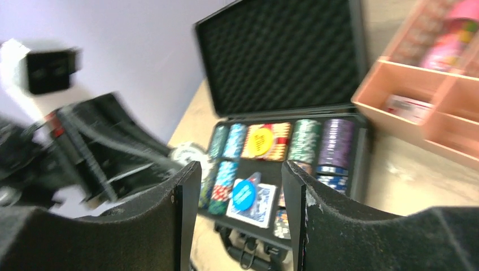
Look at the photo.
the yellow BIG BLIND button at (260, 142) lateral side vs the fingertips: right
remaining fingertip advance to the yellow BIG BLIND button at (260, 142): 0.176 m
